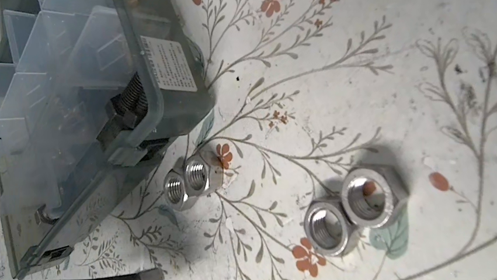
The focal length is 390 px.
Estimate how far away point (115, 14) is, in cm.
22.8
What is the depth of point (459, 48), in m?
0.149
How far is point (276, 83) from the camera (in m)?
0.213
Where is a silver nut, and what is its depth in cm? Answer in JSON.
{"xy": [372, 194], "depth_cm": 17.6}
